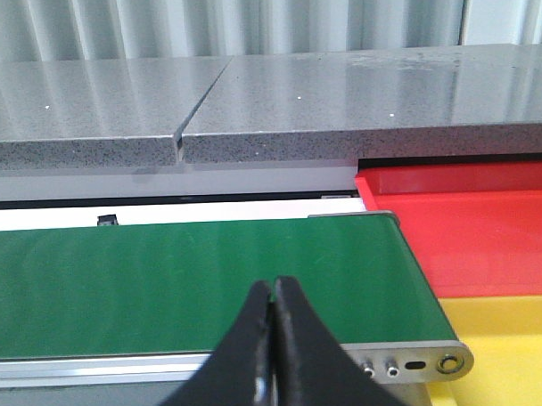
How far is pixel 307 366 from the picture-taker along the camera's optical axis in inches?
2.92

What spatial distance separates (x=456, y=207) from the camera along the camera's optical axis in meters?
0.53

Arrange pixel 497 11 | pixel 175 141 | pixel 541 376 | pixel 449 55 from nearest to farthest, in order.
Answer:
1. pixel 541 376
2. pixel 175 141
3. pixel 449 55
4. pixel 497 11

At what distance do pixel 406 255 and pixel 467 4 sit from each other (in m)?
0.89

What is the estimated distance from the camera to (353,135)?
51.9 centimetres

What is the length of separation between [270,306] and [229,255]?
245mm

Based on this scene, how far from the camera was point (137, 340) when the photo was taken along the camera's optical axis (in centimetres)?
26.5

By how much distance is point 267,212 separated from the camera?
544mm

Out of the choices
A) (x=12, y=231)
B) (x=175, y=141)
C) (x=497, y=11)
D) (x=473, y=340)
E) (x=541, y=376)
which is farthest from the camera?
(x=497, y=11)

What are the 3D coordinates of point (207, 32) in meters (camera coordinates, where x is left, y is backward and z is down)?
(0.155, -1.066, -0.416)

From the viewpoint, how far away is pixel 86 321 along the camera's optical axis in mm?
281

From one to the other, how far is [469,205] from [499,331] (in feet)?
0.73

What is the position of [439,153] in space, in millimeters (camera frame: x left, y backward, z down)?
(-201, -526, -59)

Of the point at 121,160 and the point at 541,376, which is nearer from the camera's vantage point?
the point at 541,376

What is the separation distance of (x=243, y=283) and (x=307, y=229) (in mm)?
84

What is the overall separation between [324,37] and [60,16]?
2.087ft

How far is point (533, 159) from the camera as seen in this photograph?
0.54m

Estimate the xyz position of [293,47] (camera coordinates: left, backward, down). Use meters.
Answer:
(-0.055, -1.053, -0.375)

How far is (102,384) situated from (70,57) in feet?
3.41

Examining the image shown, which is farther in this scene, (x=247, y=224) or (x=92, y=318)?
(x=247, y=224)

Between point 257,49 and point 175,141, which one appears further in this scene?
point 257,49

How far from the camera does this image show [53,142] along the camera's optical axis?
526 millimetres

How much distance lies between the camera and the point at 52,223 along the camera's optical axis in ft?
1.78
